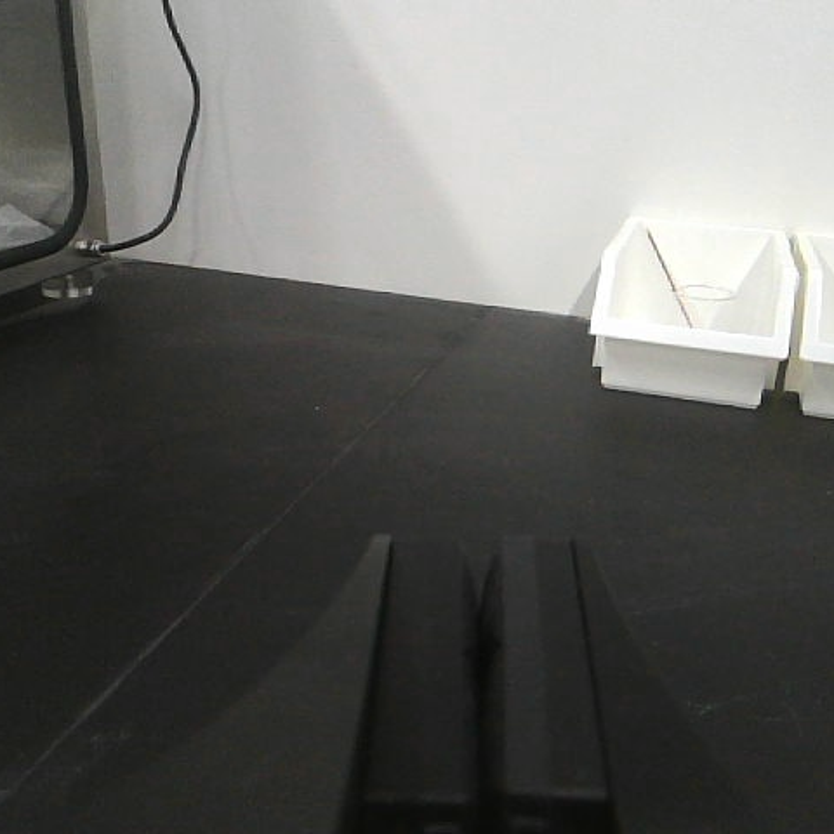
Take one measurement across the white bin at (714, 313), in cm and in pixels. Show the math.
Actual size ≈ 15.1 cm
Edge pixels: (596, 298), (790, 323)
Size in pixels = √((790 − 596)² + (323 − 298)²) = 196 px
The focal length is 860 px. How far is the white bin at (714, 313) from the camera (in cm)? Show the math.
Depth = focal length × actual size ÷ size in pixels = 860 × 15.1 ÷ 196 = 66.3 cm
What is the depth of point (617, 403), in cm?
68.4
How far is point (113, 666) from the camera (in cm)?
37.9
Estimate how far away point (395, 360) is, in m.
0.760
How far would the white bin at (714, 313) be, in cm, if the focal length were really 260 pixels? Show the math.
Depth = focal length × actual size ÷ size in pixels = 260 × 15.1 ÷ 196 = 20.0 cm
